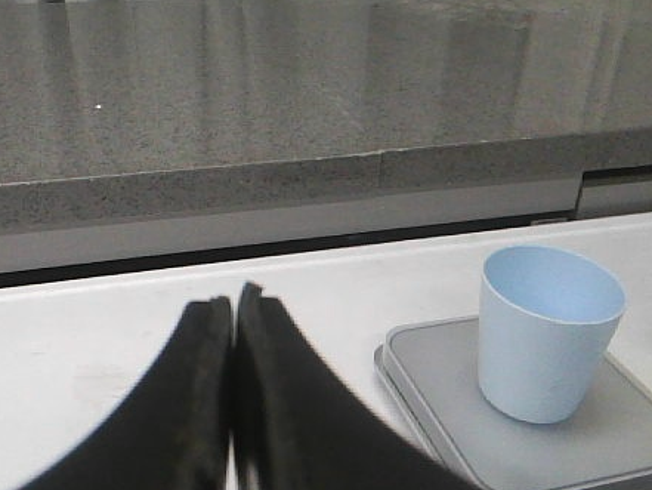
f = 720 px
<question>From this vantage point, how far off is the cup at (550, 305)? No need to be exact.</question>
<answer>0.43 m, roughly.</answer>
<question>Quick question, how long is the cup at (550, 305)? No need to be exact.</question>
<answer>I'd say 0.10 m.</answer>
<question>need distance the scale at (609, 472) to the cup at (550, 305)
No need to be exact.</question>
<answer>About 0.09 m, straight-line.</answer>
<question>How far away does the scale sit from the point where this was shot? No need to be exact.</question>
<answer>0.39 m.</answer>
